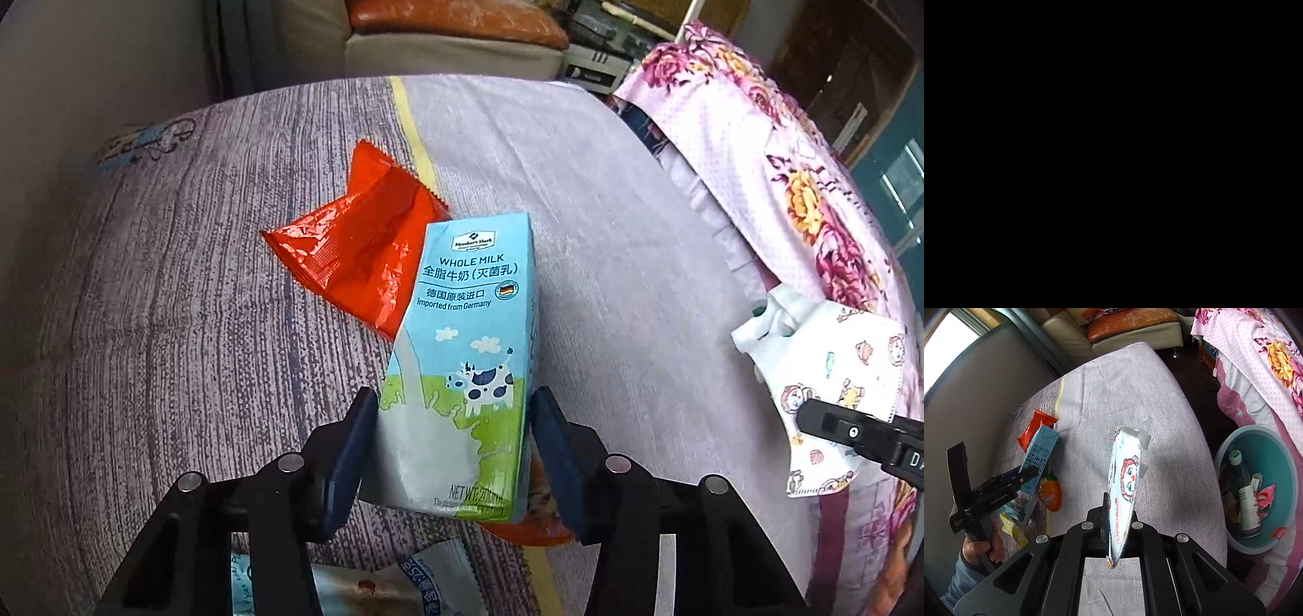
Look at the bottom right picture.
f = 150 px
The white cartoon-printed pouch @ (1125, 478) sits 6.7 cm from the camera.
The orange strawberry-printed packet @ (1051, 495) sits 21.7 cm from the camera.
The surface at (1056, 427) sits 28.5 cm from the camera.
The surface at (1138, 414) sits 21.6 cm from the camera.
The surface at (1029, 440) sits 26.9 cm from the camera.
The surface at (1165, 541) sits 7.3 cm from the camera.
